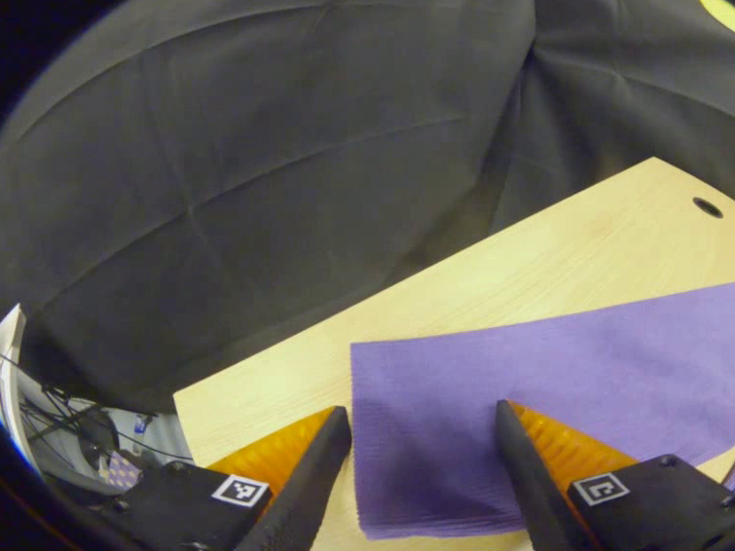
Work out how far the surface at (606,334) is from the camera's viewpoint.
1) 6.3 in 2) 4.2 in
1)
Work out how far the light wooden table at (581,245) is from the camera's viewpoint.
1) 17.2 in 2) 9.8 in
2)
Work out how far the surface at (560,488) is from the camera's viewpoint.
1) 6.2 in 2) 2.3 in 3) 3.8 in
2)
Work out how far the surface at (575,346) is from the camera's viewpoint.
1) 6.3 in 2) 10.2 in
1)
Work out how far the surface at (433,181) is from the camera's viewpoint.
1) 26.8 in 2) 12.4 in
1)
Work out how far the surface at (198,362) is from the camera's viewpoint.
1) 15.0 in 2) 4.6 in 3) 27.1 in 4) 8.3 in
3)
